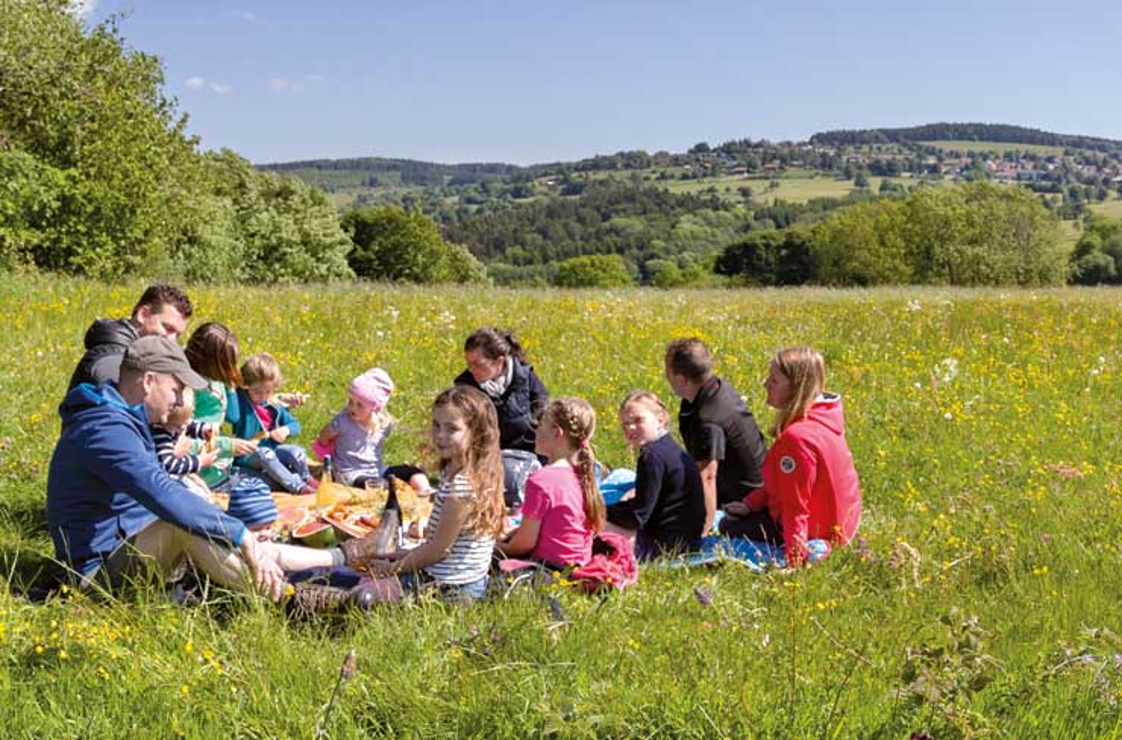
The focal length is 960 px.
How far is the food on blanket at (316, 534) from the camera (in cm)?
605.9
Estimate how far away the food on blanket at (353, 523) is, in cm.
630.9
